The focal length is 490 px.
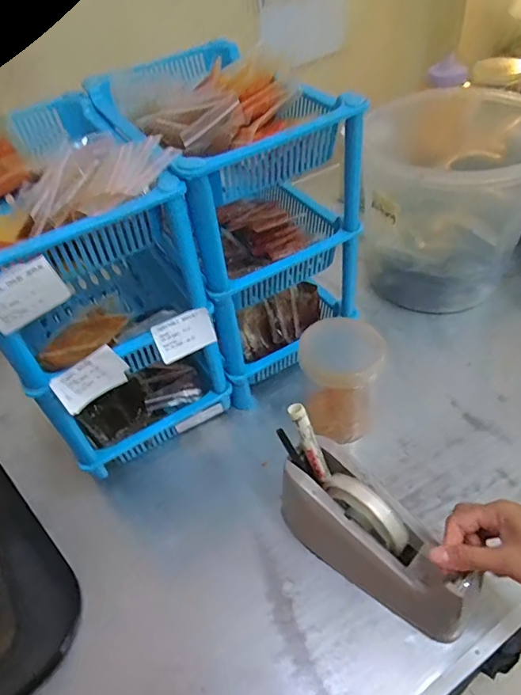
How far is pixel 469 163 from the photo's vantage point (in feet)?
2.696

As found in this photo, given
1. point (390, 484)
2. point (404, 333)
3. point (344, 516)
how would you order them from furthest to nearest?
point (404, 333) → point (390, 484) → point (344, 516)

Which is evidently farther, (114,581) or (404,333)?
(404,333)

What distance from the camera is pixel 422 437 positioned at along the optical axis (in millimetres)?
599

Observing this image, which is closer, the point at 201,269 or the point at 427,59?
the point at 201,269

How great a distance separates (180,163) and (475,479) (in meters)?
0.454

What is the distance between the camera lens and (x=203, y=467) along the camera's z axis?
23.57 inches

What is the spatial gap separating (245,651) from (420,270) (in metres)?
0.512

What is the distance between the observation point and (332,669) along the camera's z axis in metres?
0.443

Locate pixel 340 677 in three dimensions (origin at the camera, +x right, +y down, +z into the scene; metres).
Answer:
(0.072, 0.296, 0.438)

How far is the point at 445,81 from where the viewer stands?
0.797 m

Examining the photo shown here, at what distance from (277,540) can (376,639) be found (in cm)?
13.0

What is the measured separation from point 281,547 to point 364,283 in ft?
1.337

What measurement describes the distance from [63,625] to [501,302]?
26.99 inches

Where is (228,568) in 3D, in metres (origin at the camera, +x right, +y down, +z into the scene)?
(-0.034, 0.231, 0.511)

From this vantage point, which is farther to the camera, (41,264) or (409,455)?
(409,455)

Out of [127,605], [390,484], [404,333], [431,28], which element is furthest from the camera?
[431,28]

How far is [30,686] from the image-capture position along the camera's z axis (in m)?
0.455

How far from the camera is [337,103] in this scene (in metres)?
0.475

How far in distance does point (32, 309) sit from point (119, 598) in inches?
12.41

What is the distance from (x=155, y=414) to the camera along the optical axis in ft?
2.065

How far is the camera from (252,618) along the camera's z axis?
47.6 centimetres

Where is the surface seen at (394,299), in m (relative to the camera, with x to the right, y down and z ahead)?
(0.205, -0.073, 0.747)
